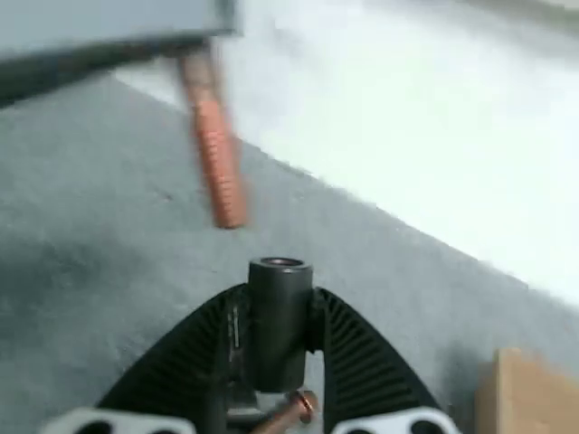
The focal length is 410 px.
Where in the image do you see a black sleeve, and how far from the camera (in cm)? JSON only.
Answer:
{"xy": [276, 308], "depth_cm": 10.8}

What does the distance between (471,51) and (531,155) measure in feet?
0.375

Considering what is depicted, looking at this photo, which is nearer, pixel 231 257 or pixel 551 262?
pixel 231 257

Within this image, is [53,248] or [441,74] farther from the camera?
[441,74]

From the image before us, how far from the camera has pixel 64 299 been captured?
0.880 ft

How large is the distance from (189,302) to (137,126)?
13.05 inches

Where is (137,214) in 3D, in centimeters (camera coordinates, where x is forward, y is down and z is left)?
(36.9, -0.2, 14.7)

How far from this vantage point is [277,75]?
1.637 ft

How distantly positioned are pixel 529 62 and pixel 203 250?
1.093 ft

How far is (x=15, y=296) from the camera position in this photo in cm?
26.0

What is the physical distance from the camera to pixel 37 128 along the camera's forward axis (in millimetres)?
458

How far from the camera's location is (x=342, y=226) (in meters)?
0.450

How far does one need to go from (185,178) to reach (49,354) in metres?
0.250

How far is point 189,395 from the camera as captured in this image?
7.7 centimetres

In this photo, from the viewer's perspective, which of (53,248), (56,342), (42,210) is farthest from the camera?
(42,210)

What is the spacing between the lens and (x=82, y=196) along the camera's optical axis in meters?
0.372

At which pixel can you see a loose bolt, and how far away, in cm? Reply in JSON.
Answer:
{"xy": [291, 411], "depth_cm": 23.1}

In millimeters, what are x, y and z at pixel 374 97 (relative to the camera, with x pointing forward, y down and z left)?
(448, -132, -81)

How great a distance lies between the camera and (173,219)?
37.8cm
